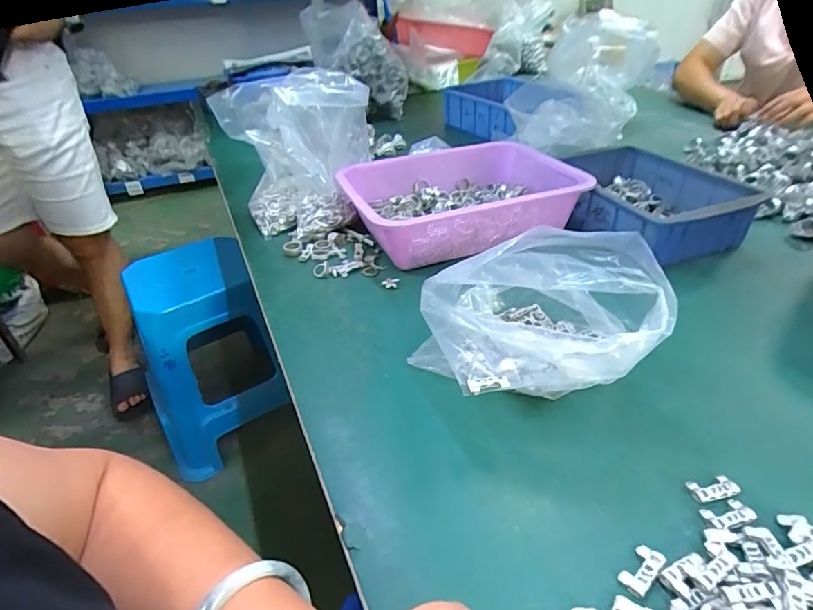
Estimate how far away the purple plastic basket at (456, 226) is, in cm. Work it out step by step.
Edge pixels: (364, 224), (595, 177)
True size ~ 33.4 cm
Size in pixels = sqrt((595 - 364)**2 + (224 - 177)**2) = 236 px
Focal length ~ 460 px
Distance = focal length * true size / size in pixels = 460 * 33.4 / 236 = 65.1 cm
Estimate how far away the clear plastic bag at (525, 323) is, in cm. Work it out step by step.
Edge pixels: (419, 306), (676, 318)
True size ~ 21.8 cm
Size in pixels = sqrt((676 - 419)**2 + (318 - 306)**2) = 257 px
Distance = focal length * true size / size in pixels = 460 * 21.8 / 257 = 39.0 cm
